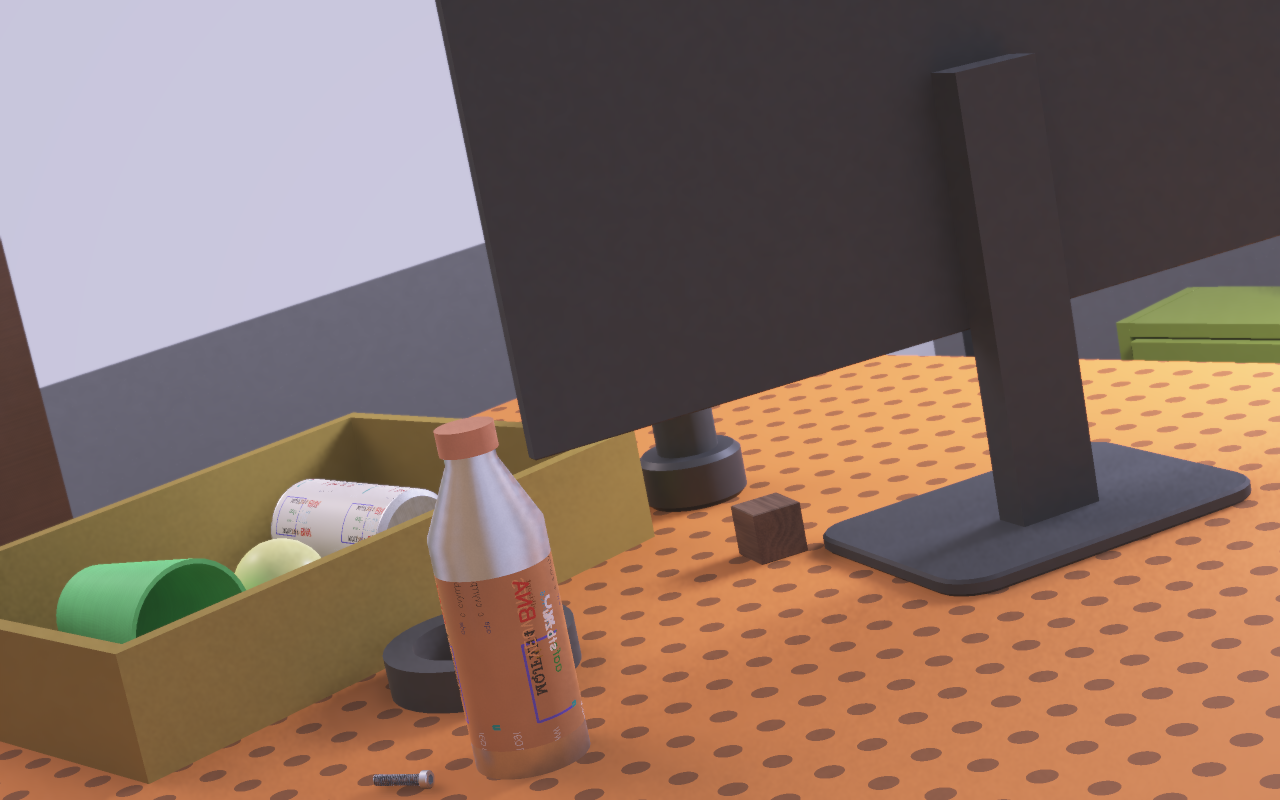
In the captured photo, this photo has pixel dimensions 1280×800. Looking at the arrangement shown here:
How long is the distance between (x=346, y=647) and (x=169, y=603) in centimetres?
14.8

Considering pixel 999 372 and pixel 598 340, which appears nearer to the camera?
pixel 598 340

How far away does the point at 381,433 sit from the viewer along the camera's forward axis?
1580mm

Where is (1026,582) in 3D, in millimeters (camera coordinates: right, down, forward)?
(216, 102, 1203)

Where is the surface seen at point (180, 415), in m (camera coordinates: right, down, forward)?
(-1.134, 0.038, 5.303)

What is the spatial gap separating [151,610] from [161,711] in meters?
0.192

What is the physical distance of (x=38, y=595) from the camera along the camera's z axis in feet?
4.670

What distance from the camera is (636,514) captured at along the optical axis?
1408 mm

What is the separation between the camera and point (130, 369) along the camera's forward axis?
6085 mm

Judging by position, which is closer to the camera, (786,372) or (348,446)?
(786,372)

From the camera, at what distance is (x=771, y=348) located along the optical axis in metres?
1.207

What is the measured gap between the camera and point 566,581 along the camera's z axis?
136.3cm

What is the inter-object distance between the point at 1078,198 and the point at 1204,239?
0.329 ft

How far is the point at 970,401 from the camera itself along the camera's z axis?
160.6cm

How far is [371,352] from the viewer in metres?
5.645

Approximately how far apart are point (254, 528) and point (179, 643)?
0.382 metres
